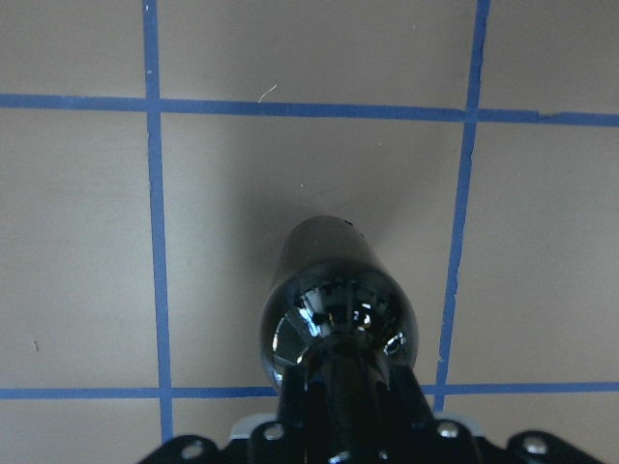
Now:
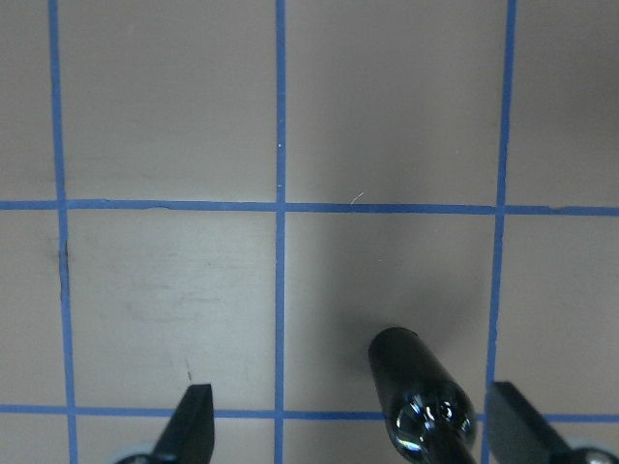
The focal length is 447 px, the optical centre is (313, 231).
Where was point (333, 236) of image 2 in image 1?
[233, 150]
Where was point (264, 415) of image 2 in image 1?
[144, 394]
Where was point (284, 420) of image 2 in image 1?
[173, 400]
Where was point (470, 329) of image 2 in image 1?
[422, 280]
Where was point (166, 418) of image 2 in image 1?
[9, 400]
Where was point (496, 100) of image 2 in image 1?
out of view
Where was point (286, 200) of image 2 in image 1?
[161, 95]
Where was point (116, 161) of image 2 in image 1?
out of view
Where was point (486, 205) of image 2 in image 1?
[453, 108]
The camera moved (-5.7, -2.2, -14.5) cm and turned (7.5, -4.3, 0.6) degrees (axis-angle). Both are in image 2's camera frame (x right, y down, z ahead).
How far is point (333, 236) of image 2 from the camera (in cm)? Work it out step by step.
Same point in image 1: (233, 150)
Lens distortion: small
Without the rotation = (233, 150) rotated by (-7.5, 4.3, -0.6) degrees = (268, 211)
Shift in x = 268 − 333 = -65 px
Pixels from centre = 268 − 313 = -45 px
Depth = (focal length × move right − pixels from centre × move ahead) / shift = (447 × (-5.7) − (-45) × (-14.5)) / (-65) = (-2547.9 − 652.5) / (-65) = -3200.4 / (-65) = 49.2 cm
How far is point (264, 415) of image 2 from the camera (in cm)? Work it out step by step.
Same point in image 1: (144, 394)
Lens distortion: small
Without the rotation = (144, 394) rotated by (-7.5, 4.3, -0.6) degrees = (175, 460)
Shift in x = 175 − 264 = -89 px
Pixels from centre = 175 − 313 = -138 px
Depth = (focal length × move right − pixels from centre × move ahead) / shift = (447 × (-5.7) − (-138) × (-14.5)) / (-89) = (-2547.9 − 2001) / (-89) = -4548.9 / (-89) = 51.1 cm
